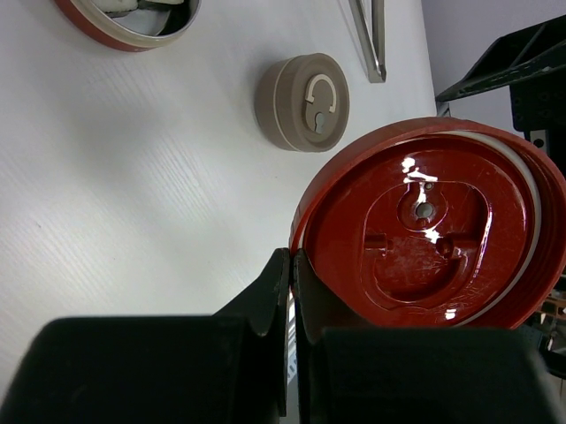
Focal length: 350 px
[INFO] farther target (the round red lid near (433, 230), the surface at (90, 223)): surface at (90, 223)
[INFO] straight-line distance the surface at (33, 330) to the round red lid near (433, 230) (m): 0.327
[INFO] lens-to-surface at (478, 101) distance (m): 0.787
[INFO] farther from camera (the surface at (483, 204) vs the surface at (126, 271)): surface at (126, 271)
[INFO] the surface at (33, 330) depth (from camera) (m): 0.291
